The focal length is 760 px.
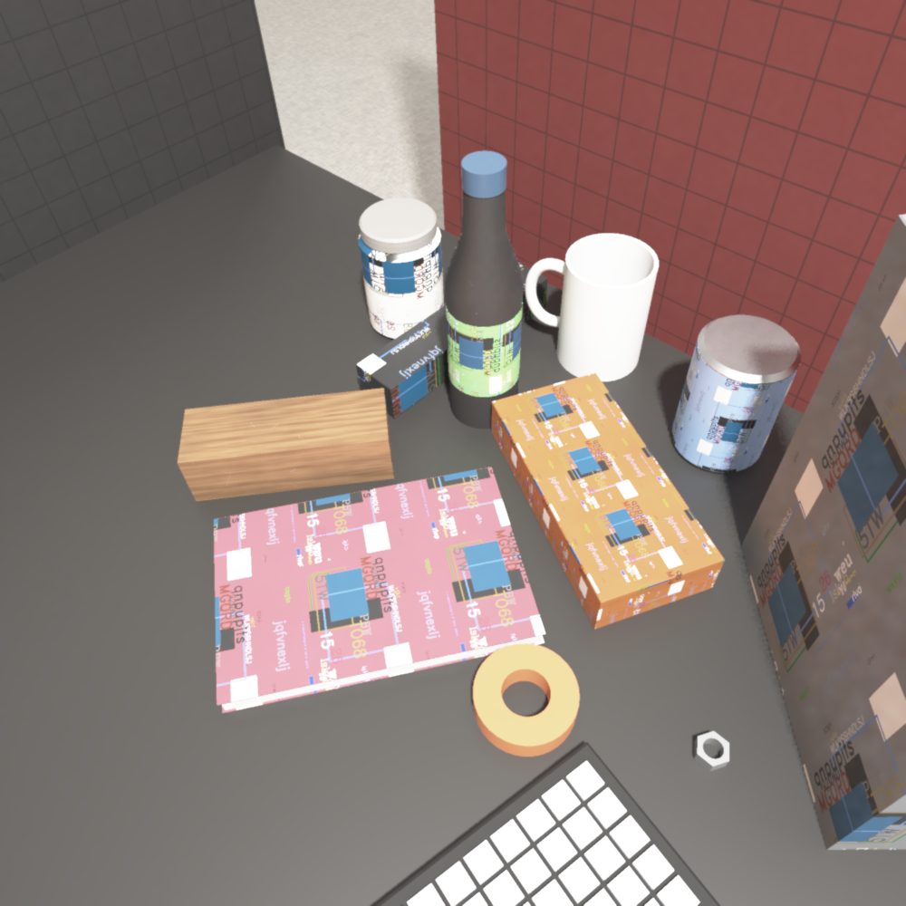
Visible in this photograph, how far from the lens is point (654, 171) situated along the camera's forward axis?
100.3 centimetres

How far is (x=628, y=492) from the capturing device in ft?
1.848

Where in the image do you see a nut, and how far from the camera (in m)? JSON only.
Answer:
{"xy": [716, 742], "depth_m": 0.478}

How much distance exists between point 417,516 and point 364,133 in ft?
7.049

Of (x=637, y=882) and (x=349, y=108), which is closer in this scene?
(x=637, y=882)

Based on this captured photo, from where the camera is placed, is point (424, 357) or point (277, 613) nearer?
point (277, 613)

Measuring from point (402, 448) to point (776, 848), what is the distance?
38.9cm

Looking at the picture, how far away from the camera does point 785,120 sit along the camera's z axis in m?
0.847

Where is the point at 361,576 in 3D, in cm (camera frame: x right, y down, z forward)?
(-6.6, 9.0, 55.3)

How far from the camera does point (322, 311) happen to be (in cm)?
77.0

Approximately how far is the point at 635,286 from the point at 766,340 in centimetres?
11.2

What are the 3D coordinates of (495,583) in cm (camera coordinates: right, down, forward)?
(3.0, 9.3, 54.6)

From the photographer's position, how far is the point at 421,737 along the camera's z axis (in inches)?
19.35

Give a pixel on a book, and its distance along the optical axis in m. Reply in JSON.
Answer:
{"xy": [366, 588], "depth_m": 0.546}

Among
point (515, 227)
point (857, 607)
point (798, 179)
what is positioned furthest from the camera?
point (515, 227)

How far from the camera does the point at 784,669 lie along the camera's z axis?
0.499m

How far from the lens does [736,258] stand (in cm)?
99.5

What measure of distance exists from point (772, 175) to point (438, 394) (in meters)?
0.518

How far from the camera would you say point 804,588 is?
46.5 cm
